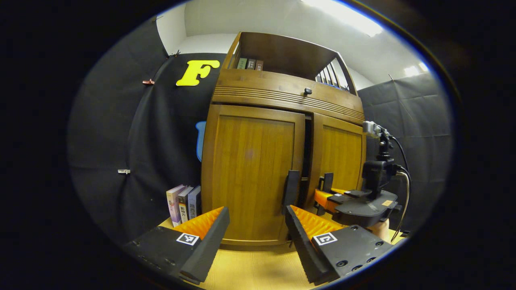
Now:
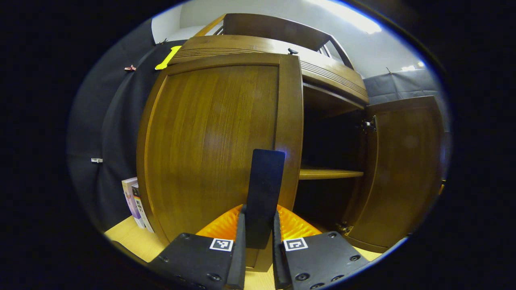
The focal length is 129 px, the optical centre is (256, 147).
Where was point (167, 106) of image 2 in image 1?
[224, 141]
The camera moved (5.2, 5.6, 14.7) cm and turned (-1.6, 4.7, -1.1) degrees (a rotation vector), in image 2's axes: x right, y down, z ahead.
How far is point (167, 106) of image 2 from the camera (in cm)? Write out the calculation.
In image 1: (224, 141)
Lens distortion: too large to triangulate
Depth ≈ 18.6 cm
